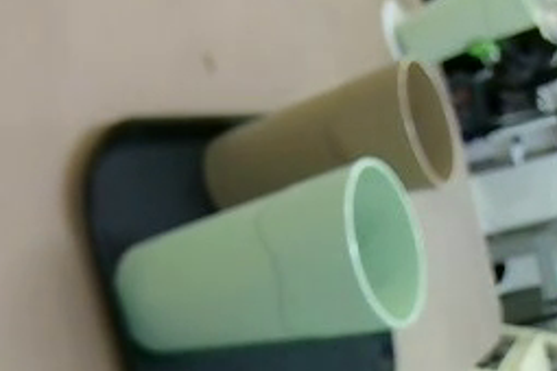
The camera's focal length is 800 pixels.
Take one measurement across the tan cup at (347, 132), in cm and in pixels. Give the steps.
Real size ~ 17.2 cm
Edges: (206, 153), (452, 118)
Size in pixels = sqrt((452 - 206)**2 + (153 - 118)**2) = 248 px
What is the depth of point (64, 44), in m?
0.436
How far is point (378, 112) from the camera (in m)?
0.472
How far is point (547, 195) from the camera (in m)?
2.867
